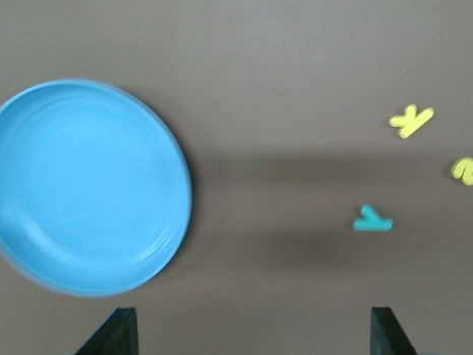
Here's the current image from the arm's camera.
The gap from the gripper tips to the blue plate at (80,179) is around 10.7 inches.
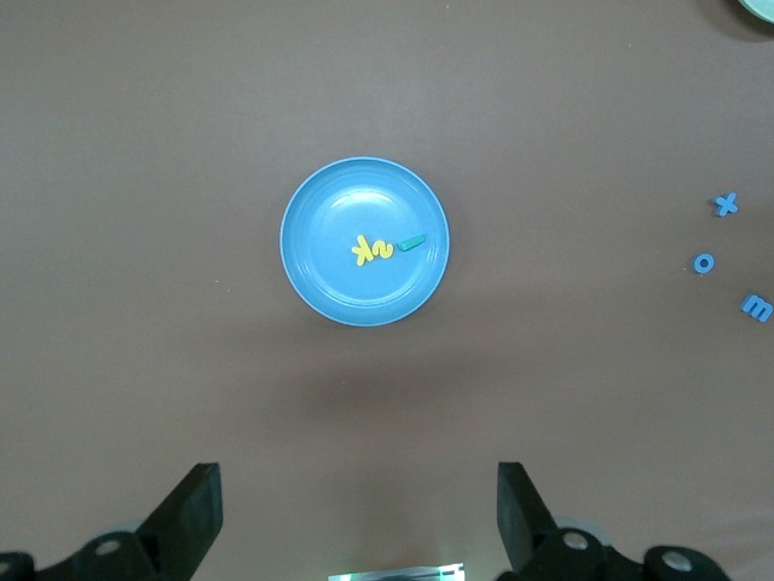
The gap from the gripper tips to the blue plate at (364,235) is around 16.6 inches.
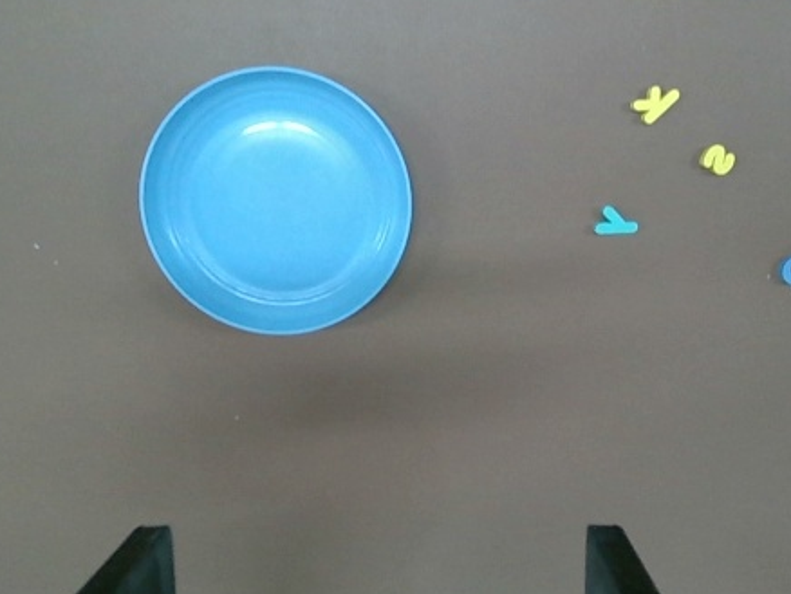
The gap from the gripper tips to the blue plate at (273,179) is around 15.8 inches.
